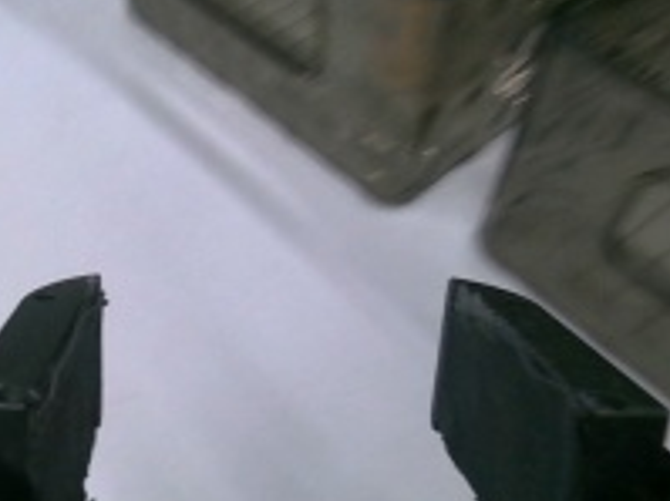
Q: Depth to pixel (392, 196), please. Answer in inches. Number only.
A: 9.1
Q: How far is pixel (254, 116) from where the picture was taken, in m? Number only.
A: 0.257
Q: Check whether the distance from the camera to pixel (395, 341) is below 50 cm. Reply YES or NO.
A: YES
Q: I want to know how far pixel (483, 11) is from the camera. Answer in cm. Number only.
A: 19.1
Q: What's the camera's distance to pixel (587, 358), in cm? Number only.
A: 8.4
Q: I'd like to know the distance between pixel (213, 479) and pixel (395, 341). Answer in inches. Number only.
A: 2.5
